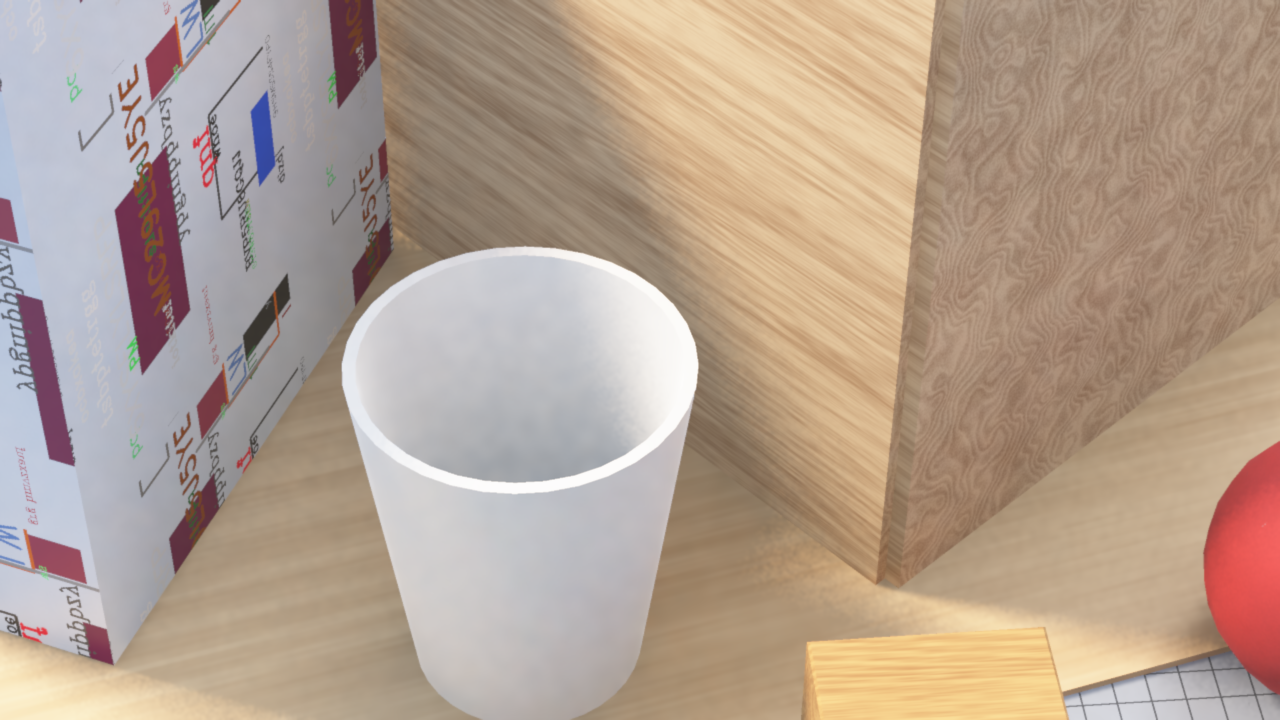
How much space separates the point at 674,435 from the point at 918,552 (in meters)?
0.11

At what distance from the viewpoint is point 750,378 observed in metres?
0.69

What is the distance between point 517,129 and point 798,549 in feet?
0.44

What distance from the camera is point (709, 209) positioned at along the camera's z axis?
2.184ft

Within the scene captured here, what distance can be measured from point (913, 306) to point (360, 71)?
18.1cm

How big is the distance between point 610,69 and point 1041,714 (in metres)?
0.19

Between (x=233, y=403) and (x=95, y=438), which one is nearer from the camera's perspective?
(x=95, y=438)

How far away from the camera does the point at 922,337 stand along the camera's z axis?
0.63m

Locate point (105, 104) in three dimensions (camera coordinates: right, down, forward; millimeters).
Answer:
(-117, -56, 591)

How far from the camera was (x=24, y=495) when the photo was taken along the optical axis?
0.64 metres

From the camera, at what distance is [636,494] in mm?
602

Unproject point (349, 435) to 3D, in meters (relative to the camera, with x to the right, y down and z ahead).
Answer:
(-0.078, 0.020, 0.730)

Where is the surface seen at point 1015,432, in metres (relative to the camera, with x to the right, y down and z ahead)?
(0.096, 0.019, 0.693)

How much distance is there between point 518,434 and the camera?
0.67 metres

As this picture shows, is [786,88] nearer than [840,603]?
Yes

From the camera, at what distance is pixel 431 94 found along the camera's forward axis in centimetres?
73.9

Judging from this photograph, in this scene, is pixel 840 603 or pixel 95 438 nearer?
pixel 95 438

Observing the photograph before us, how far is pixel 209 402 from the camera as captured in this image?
685 mm

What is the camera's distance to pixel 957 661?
1.974 feet

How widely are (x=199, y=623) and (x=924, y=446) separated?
18.7 centimetres

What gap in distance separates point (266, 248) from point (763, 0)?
0.523 ft
